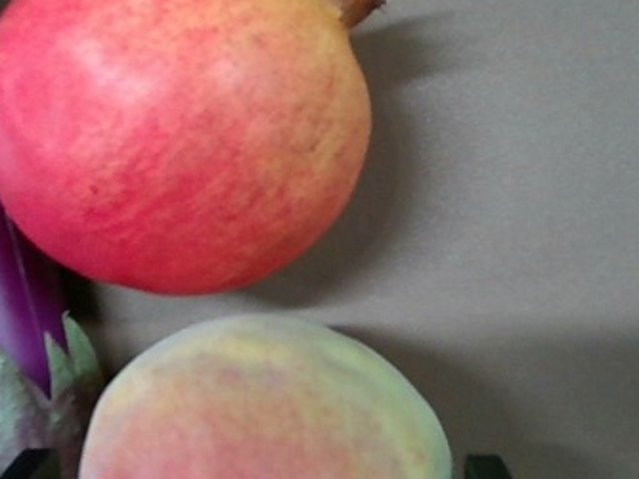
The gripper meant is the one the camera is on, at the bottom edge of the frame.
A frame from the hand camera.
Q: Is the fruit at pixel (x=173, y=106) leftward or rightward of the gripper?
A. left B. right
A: A
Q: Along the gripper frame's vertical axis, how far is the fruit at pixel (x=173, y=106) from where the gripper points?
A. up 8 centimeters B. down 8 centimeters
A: A
